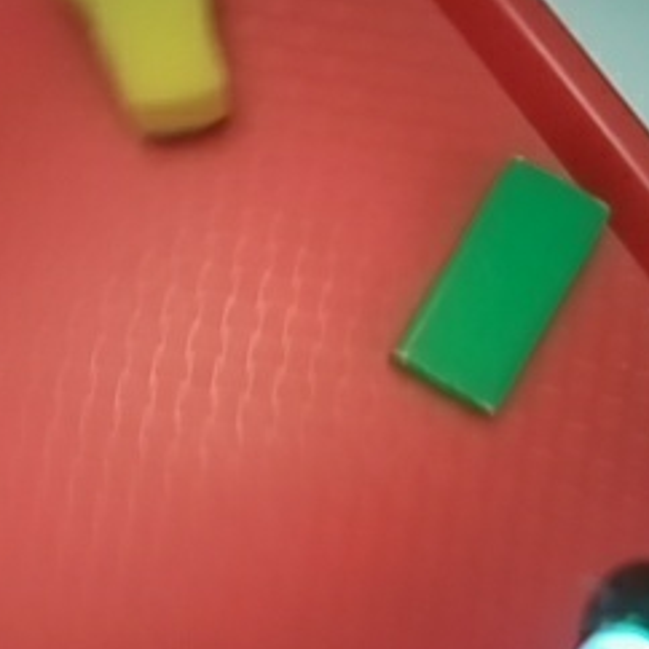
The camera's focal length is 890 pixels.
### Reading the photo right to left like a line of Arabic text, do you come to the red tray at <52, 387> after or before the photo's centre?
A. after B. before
A

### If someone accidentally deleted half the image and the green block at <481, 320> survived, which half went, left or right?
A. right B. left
B

